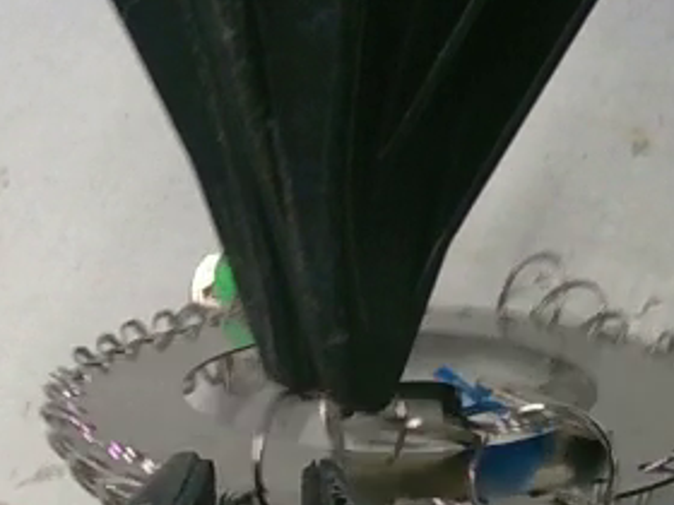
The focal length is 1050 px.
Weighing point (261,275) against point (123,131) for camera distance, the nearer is point (261,275).
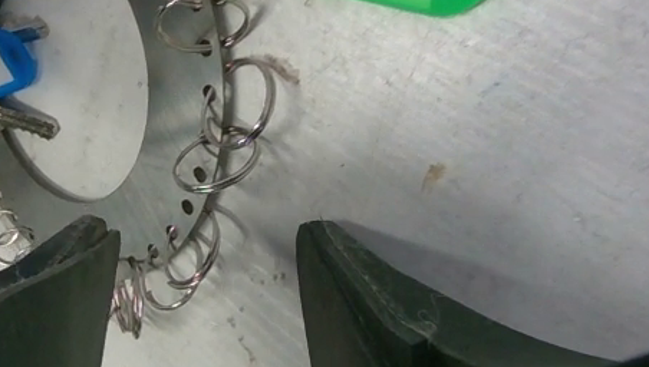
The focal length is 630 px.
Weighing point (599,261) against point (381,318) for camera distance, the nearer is point (381,318).
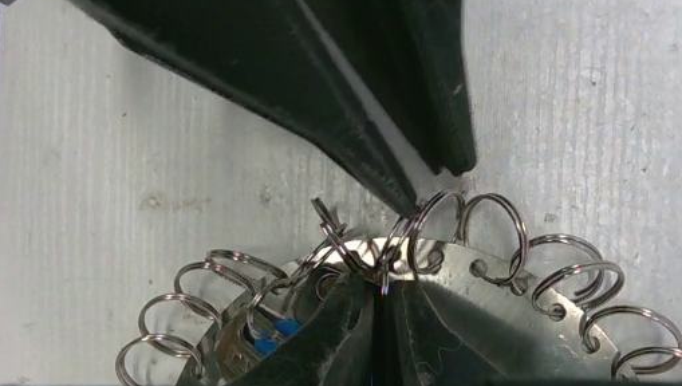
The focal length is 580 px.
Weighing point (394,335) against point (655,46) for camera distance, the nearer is point (394,335).
